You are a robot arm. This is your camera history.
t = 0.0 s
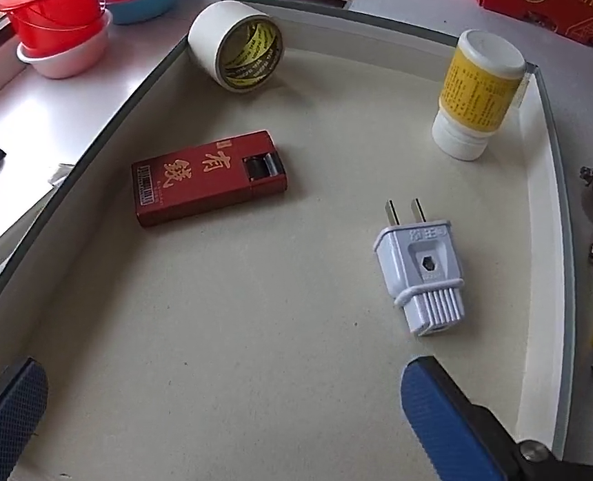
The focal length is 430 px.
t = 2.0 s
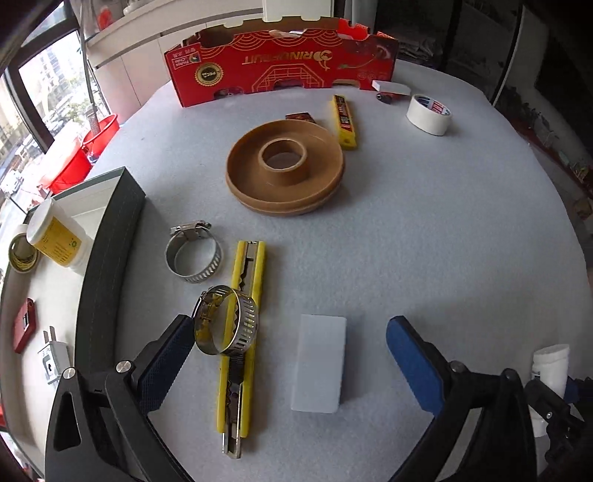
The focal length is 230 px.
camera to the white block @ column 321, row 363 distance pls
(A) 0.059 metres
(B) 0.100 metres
B
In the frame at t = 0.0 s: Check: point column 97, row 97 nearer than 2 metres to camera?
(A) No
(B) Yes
B
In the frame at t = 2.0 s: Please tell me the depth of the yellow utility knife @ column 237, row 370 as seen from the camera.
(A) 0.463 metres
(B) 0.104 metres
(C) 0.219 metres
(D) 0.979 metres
B
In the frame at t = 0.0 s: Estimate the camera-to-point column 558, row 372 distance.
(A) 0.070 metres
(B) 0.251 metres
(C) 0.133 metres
C
